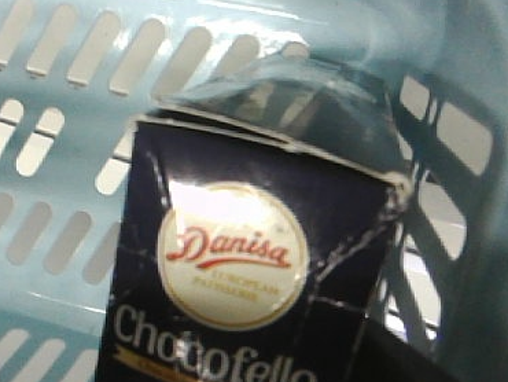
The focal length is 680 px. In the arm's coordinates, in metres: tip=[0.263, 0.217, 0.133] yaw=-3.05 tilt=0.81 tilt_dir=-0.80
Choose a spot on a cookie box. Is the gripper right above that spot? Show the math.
Cookie box: at (229, 378)
Where the gripper would land: (162, 373)
Gap right in the image: about 0.019 m
Gap up in the image: about -0.001 m
Image right, in the arm's axes = (cos(yaw), sin(yaw)) = (cos(-3.05), sin(-3.05)) = (-0.996, -0.091)
Image up, in the arm's axes = (-sin(yaw), cos(yaw)) = (0.091, -0.996)
Move = gap right * image right + gap up * image up = 0.019 * (-0.996, -0.091) + (-0.001) * (0.091, -0.996) = (-0.019, -0.001) m
New position = tip + move = (0.263, 0.217) + (-0.019, -0.001) = (0.244, 0.216) m
Length of the move = sqrt((-0.019)^2 + (-0.001)^2) = 0.019 m
Lined up (within 0.02 m)? 0.019 < 0.02, so yes
